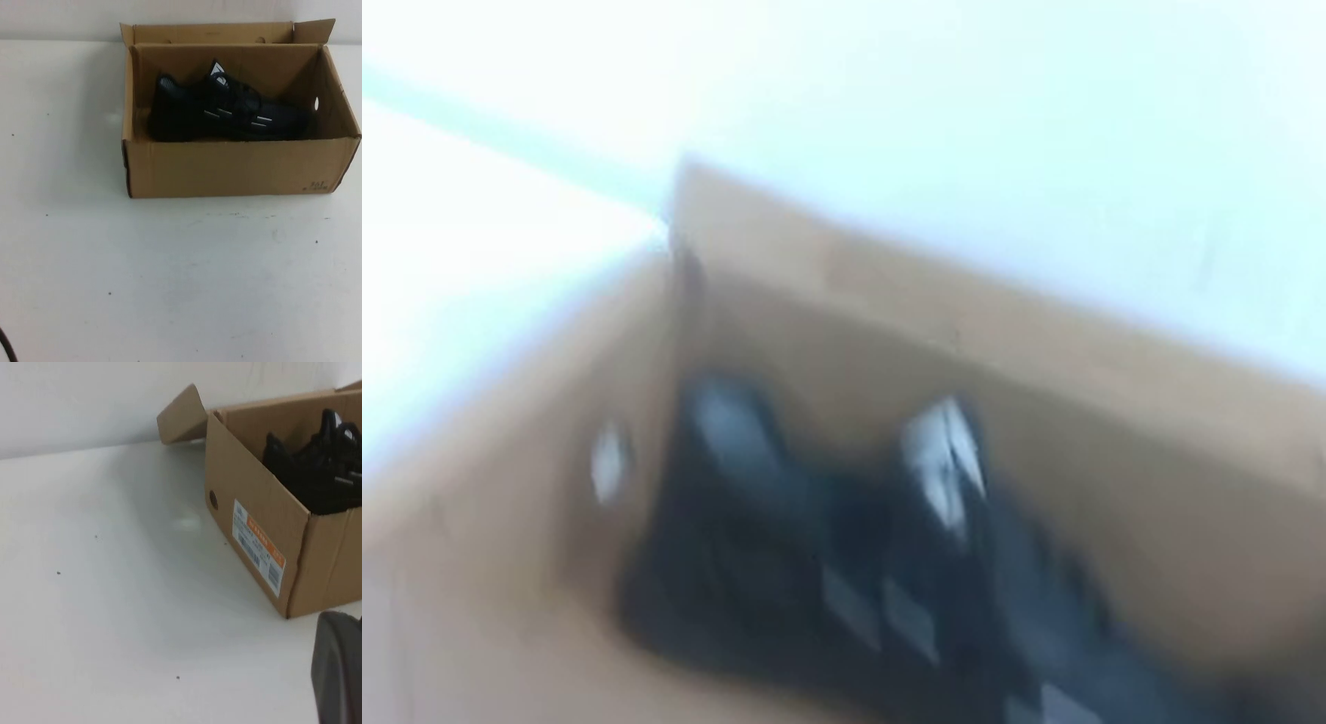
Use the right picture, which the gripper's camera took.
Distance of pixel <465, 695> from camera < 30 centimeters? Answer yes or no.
No.

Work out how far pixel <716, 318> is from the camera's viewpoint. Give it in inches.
26.5 inches.

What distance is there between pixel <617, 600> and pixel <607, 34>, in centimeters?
34.3 centimeters.

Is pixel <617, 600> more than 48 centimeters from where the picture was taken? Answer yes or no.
Yes.

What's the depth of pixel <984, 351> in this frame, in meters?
0.625 meters.

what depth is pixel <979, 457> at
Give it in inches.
23.1 inches.

